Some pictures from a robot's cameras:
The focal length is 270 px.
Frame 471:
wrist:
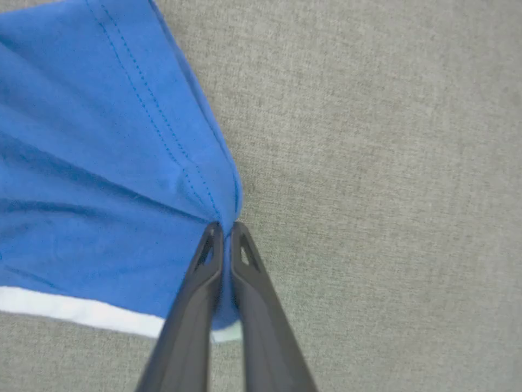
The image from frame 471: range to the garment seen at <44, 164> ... 0.100 metres
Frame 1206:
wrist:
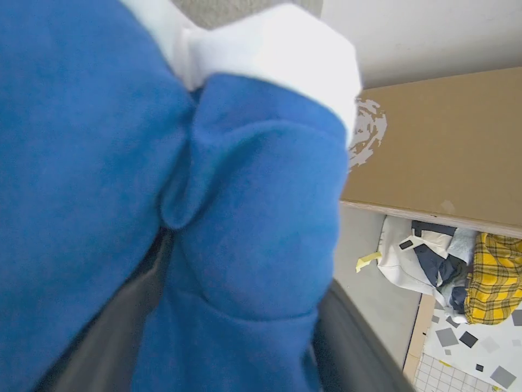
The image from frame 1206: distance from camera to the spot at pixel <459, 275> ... 0.943 metres
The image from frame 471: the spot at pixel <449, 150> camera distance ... 0.156 metres
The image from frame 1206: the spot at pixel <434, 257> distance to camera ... 0.983 metres
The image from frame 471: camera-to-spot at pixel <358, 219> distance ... 0.139 metres
